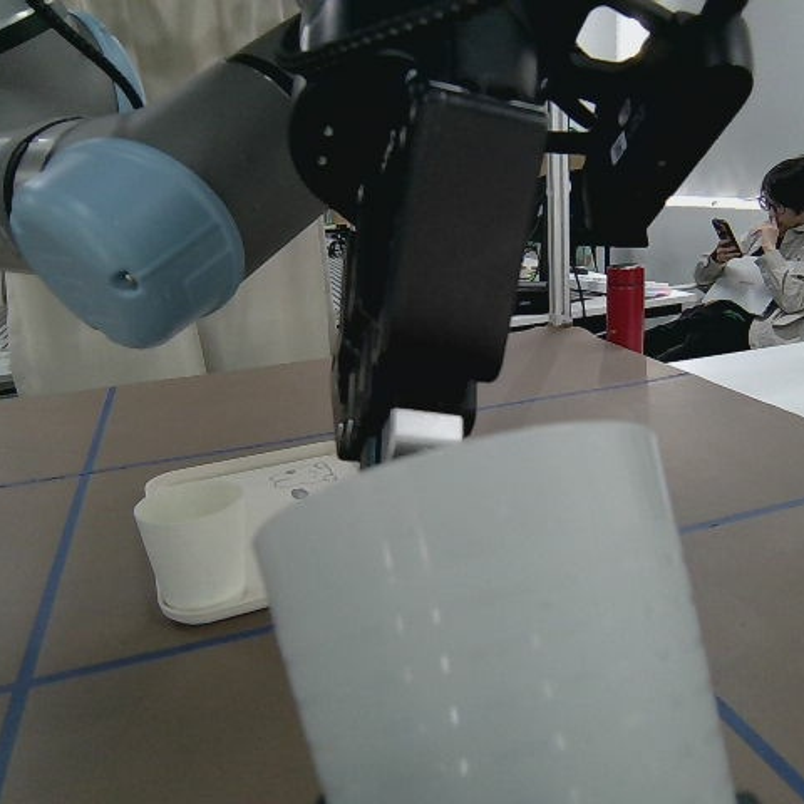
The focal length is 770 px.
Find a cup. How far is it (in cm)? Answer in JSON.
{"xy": [483, 618], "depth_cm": 11.0}
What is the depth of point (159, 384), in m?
1.23
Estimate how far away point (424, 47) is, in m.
0.24
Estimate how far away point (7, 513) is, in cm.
77.7
